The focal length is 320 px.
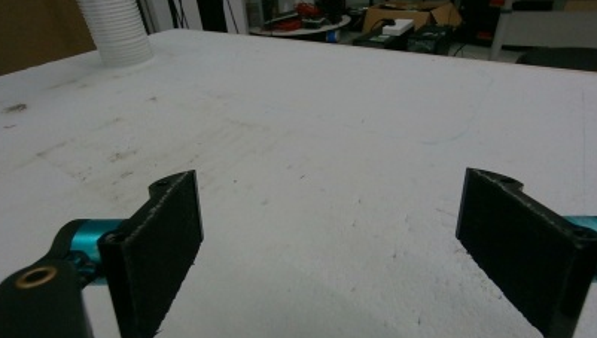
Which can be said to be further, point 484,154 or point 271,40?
point 271,40

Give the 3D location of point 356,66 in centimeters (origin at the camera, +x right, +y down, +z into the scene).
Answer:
(6.8, -12.0, 38.0)

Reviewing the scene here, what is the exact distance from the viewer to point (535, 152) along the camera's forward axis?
0.710 feet

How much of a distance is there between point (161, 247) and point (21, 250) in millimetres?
163

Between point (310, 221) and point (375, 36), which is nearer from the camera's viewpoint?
point (310, 221)

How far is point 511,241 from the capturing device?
7.8 centimetres

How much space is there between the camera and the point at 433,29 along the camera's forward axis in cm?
164.4

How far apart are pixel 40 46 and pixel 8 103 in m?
1.111

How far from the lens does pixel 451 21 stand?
7.447 feet

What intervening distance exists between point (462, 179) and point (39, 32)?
154.1 centimetres

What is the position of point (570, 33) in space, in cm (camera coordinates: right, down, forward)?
(116.5, -57.9, 139.9)

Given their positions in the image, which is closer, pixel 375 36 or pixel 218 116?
pixel 218 116

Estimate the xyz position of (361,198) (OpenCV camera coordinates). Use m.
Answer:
(0.037, 0.018, 0.191)

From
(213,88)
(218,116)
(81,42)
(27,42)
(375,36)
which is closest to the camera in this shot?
(218,116)

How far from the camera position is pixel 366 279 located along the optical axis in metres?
0.147

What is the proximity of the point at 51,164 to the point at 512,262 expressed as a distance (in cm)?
29.9

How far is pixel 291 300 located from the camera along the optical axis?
141 millimetres

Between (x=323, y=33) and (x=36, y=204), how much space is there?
2786 mm

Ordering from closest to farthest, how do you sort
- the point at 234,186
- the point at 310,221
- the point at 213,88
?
the point at 310,221
the point at 234,186
the point at 213,88

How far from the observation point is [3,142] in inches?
11.28

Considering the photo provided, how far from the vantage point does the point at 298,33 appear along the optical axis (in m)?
2.530

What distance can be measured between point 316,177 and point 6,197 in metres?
0.212

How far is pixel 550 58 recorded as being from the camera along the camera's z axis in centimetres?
92.7
